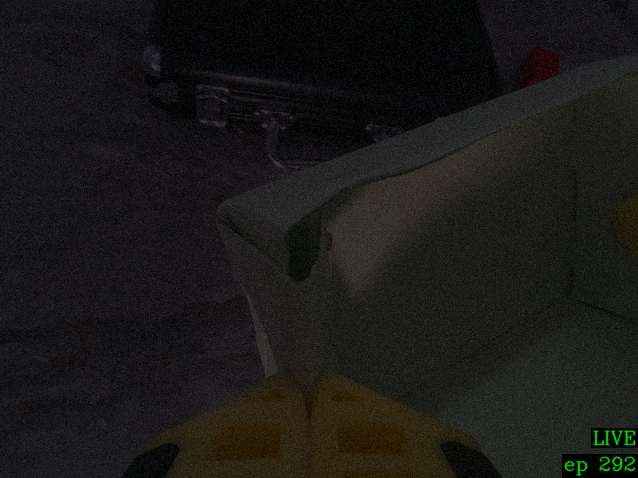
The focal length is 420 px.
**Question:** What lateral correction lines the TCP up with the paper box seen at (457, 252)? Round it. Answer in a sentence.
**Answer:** The lateral offset of the paper box seen at (457, 252) from the gripper fingertips is 2 in right.

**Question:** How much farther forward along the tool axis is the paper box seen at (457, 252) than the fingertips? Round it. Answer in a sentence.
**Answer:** Along the tool axis, the paper box seen at (457, 252) sits beyond the tool tip by 3 in.

